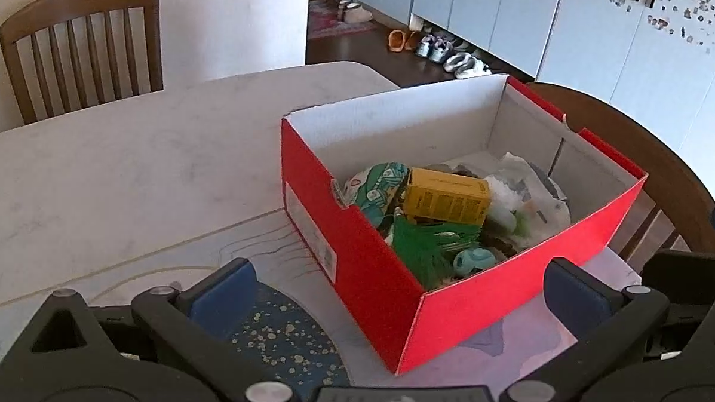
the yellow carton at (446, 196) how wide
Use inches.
1.7 in
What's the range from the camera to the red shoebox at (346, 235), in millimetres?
315 mm
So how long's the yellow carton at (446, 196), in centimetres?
7.4 cm
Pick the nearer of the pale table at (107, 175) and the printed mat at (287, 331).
the printed mat
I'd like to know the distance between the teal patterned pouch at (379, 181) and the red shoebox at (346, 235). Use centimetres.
10.4 cm
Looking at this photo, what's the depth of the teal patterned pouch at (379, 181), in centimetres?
41.2 cm
